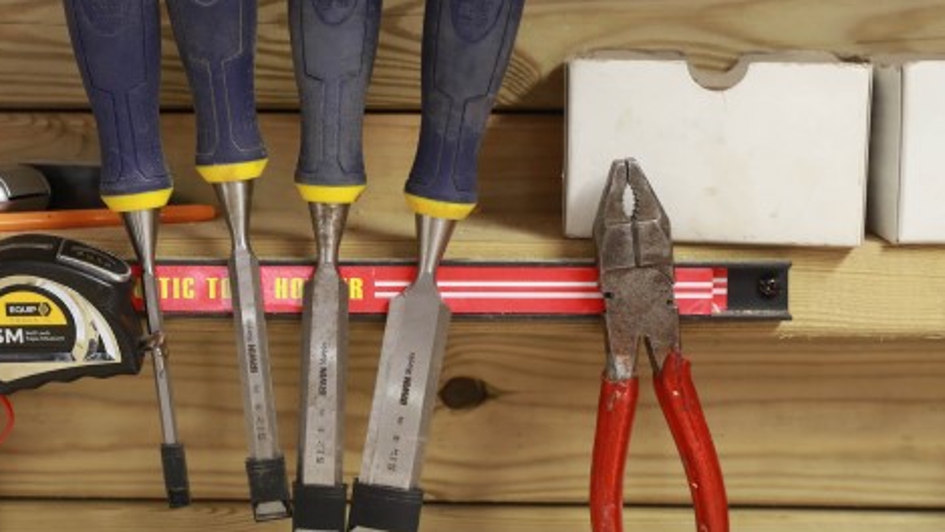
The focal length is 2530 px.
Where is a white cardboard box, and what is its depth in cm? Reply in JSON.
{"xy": [726, 146], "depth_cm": 101.5}
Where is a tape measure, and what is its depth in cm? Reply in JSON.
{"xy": [35, 325], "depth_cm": 101.1}
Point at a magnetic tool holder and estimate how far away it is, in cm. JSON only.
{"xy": [516, 305], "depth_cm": 101.7}
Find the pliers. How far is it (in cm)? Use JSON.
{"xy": [676, 393], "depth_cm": 101.4}
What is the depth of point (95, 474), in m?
1.183
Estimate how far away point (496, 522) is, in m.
1.183
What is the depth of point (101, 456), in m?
1.181
